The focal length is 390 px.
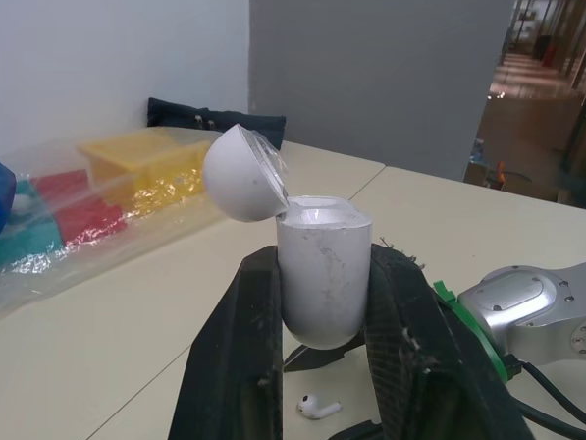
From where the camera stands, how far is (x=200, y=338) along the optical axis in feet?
0.222

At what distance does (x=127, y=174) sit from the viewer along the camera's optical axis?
0.475 m

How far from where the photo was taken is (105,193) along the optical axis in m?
0.454

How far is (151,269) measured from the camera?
1.354 feet

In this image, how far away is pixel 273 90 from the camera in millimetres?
912

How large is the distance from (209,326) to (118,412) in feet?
0.830

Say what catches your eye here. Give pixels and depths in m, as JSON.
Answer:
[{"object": "small white glossy earbud case", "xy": [320, 274], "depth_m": 0.077}]

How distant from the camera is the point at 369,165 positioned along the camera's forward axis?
76.7cm

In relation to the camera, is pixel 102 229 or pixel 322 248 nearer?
pixel 322 248

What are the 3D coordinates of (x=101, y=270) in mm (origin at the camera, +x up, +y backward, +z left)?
(-54, -402, 202)

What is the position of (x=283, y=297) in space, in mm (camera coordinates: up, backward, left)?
(-17, -85, 2)

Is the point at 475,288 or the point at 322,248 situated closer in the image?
the point at 322,248

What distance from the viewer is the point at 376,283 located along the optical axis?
80 millimetres

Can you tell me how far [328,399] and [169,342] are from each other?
0.464ft

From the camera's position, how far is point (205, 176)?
81mm

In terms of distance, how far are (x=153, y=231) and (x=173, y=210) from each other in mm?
44
